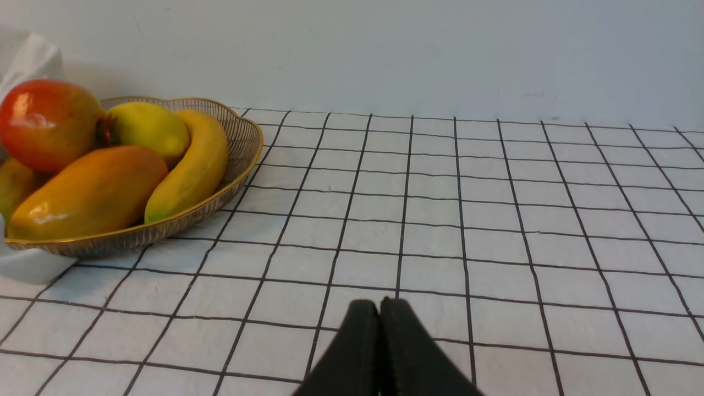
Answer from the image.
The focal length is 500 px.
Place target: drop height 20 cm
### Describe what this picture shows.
A basket of fruit sits at the left of a white surface marked with a grid of black lines, with a pale wall behind it and a dark gripper at the bottom edge.

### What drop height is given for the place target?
The drop height given is 20 cm.

### From this vantage point, how far off is the surface at (96, 106)?
Around 42.4cm.

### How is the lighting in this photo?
Fairly bright and even

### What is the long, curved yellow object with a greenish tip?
It looks like a banana.

